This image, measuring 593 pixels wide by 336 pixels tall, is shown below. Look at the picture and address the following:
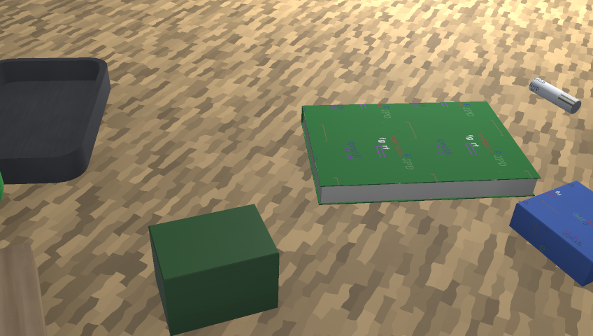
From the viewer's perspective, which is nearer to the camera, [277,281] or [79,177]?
[277,281]

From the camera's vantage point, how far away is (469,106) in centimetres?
69.2

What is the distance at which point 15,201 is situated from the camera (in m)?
0.56

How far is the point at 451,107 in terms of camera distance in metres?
0.69

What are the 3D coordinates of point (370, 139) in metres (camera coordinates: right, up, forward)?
(0.077, 0.029, 0.629)

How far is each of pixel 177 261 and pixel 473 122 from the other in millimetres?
384

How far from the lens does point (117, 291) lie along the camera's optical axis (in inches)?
18.92

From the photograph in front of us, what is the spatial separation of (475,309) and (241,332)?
0.18 m

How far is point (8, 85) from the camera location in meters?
0.73

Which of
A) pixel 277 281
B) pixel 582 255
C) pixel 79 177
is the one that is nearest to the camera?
pixel 277 281

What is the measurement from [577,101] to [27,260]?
2.023ft

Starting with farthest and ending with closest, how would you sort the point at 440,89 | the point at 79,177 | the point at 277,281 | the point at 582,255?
the point at 440,89, the point at 79,177, the point at 582,255, the point at 277,281

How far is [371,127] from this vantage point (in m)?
0.65

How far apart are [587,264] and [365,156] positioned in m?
0.22

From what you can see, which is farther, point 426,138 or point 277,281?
point 426,138

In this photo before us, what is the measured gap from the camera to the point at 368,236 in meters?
0.54

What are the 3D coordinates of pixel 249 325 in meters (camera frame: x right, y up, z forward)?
(-0.036, -0.119, 0.458)

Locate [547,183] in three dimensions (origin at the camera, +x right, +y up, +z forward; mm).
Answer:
(255, -15, 618)

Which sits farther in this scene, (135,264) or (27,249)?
(135,264)

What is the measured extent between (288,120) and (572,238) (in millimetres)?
325

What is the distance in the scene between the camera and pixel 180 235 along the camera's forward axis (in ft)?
1.47

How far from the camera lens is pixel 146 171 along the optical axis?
60.8 centimetres

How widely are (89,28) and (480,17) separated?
0.60 metres
